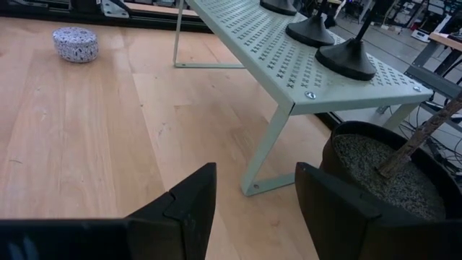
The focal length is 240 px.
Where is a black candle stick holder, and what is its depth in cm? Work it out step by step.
Position in the image: (307, 31)
Edge pixels: (286, 30), (324, 23)
Apparent size = sqrt((324 - 286)^2 + (30 - 23)^2) = 39 px
True size ≈ 5.0 cm
Distance from the camera = focal length * true size / apparent size = 240 * 5.0 / 39 = 30.8 cm
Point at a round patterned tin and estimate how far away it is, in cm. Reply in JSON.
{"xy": [74, 39], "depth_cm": 36.1}
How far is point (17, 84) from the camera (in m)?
0.314
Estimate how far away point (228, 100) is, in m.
0.410
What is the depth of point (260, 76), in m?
0.208
